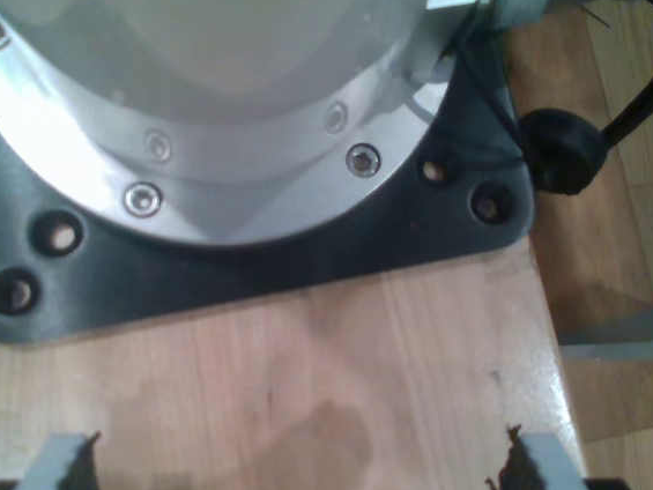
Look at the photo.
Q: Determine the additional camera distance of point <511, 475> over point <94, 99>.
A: Approx. 2.7 centimetres
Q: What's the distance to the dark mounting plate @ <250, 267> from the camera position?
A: Approx. 16.3 centimetres
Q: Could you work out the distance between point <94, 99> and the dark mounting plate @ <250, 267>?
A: Approx. 7.2 centimetres
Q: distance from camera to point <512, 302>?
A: Approx. 19.2 centimetres
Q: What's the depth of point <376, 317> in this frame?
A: Approx. 18.7 centimetres
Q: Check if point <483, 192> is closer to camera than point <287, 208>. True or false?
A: False
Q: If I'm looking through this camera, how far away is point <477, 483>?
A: Approx. 18.4 centimetres
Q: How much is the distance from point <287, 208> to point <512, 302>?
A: Approx. 7.3 centimetres
